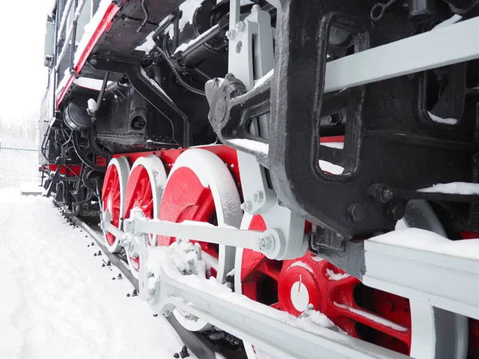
Query: What's the range from the camera to the white support bar at (201,232), in m?
Result: 2.82 meters
Query: Which of these is closer to the viewer: the spot at (132,11) or the spot at (396,26)?
Result: the spot at (396,26)
Query: Depth check: is the snow-covered wheel at (201,204) in front of the spot at (413,125) from the camera's point of view? (yes/no)
Result: no
Query: Distance of the spot at (226,107) from the lens, in m?
Result: 2.36 meters
Query: Please give distance of the snow-covered wheel at (201,204) from the white support bar at (201,232). Report lengths in m.
Result: 0.82 meters
